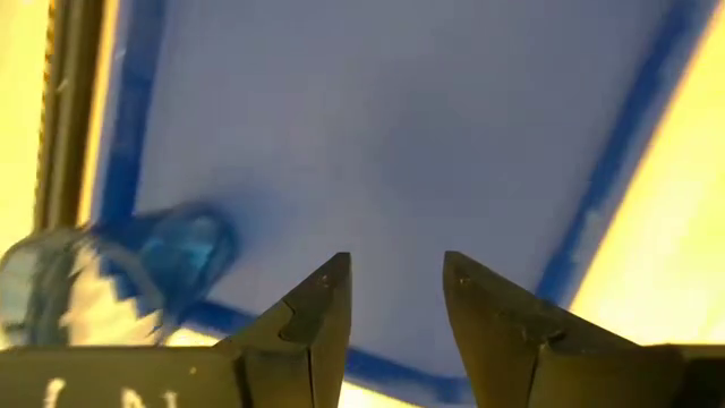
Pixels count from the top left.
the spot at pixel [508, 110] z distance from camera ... 24.5 centimetres
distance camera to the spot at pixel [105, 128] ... 25.6 centimetres
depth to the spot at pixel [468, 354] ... 8.8 centimetres
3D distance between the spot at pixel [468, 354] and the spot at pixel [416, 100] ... 19.5 centimetres
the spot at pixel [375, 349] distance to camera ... 29.7 centimetres
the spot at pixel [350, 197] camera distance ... 27.0 centimetres
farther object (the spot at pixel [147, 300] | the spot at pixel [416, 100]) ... the spot at pixel [416, 100]
